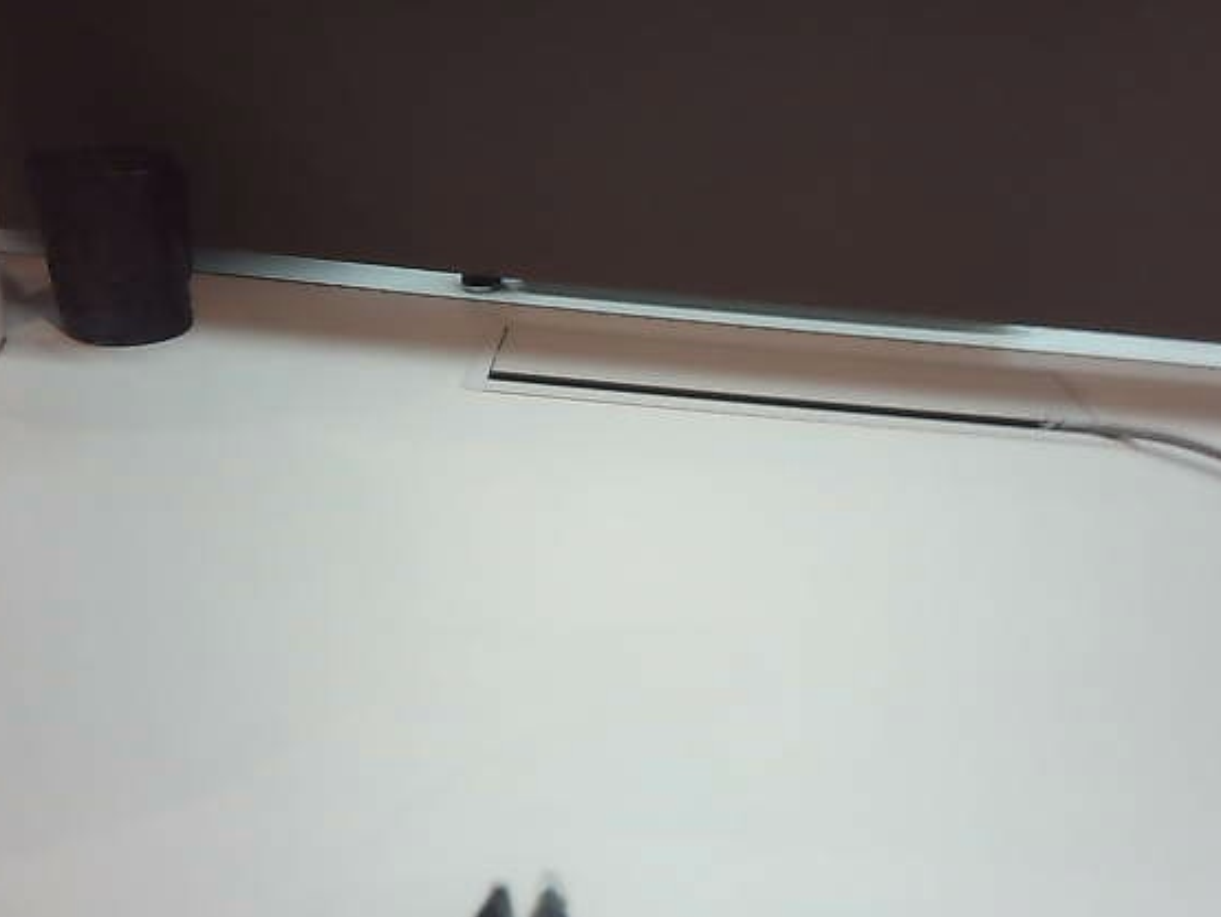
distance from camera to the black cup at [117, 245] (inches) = 23
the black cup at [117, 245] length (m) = 0.11
